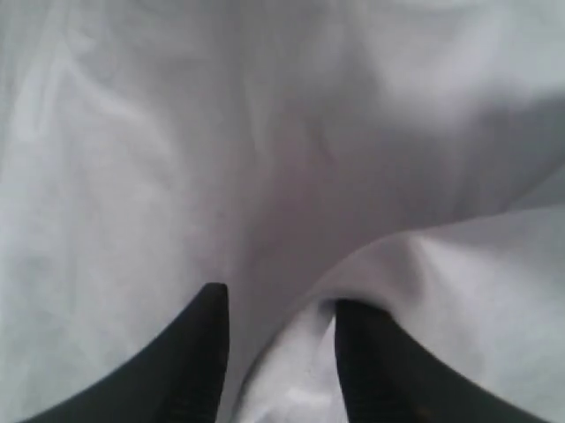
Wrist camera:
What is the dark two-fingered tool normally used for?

Gripping and picking things up

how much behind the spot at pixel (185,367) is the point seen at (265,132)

approximately 11.1 cm

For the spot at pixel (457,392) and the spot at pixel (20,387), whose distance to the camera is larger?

the spot at pixel (20,387)

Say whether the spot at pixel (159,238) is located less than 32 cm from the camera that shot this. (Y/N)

Y

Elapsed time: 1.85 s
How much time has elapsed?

1.85 seconds have elapsed.

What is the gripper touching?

It appears to be pinching a fold of pale fabric.

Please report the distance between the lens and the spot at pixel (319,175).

approximately 18.4 cm

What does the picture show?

A blurry close-up shows two dark gripper fingers at a fold of pale, wrinkled fabric.

